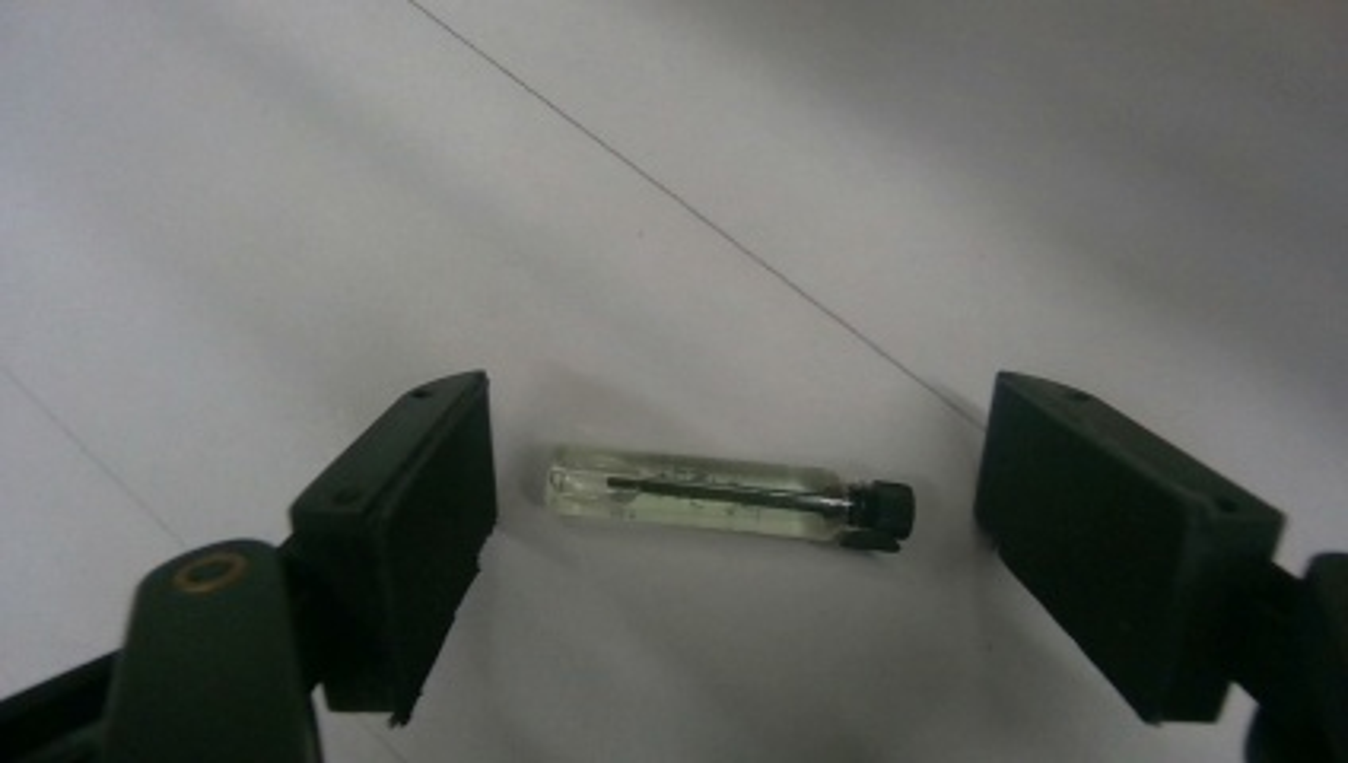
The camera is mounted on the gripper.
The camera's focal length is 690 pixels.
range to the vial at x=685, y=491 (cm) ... 10.0
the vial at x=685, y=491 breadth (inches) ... 0.4
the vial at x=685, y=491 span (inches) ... 2.1
